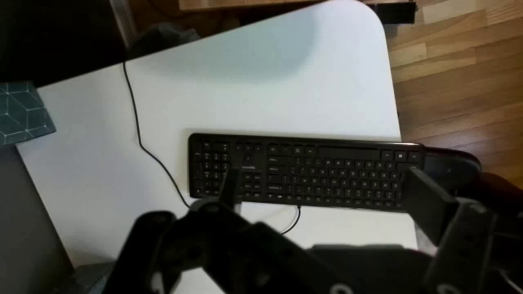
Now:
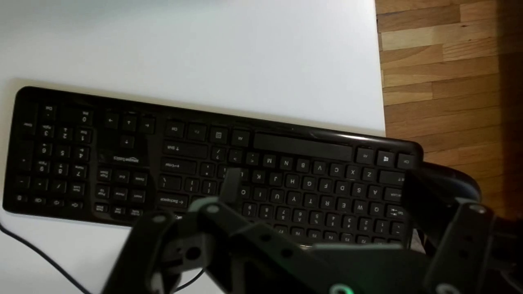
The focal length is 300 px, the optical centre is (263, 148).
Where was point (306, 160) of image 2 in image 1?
[350, 160]
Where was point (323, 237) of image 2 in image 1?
[363, 203]
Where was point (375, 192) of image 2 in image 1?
[394, 175]
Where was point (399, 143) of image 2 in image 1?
[410, 145]
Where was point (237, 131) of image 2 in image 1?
[308, 147]
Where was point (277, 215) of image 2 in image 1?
[335, 192]
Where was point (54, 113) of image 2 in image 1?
[209, 146]
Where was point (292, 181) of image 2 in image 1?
[343, 173]
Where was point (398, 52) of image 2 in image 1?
[440, 23]
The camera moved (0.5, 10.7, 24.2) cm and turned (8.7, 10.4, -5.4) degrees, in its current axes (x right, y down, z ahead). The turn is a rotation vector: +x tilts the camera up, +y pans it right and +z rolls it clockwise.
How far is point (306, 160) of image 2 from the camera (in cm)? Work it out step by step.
Same point in image 1: (350, 160)
Lens distortion: small
Without the rotation = (350, 160) rotated by (-8.7, -10.4, 5.4) degrees = (291, 211)
Disparity in y = 211 - 160 = 51 px
Pixels from centre = 211 - 148 = 63 px
Depth = (focal length * move down - pixels from centre * move ahead) / disparity = (300 * 10.7 - 63 * 24.2) / 51 = (3210 - 1524.6) / 51 = 1685.4 / 51 = 33.0 cm
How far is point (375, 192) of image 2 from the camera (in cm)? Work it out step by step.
Same point in image 1: (394, 175)
Lens distortion: small
Without the rotation = (394, 175) rotated by (-8.7, -10.4, 5.4) degrees = (331, 228)
Disparity in x = 331 - 375 = -44 px
Pixels from centre = 331 - 263 = 68 px
Depth = (focal length * move right - pixels from centre * move ahead) / disparity = (300 * 0.5 - 68 * 24.2) / (-44) = (150 - 1645.6) / (-44) = -1495.6 / (-44) = 34.0 cm
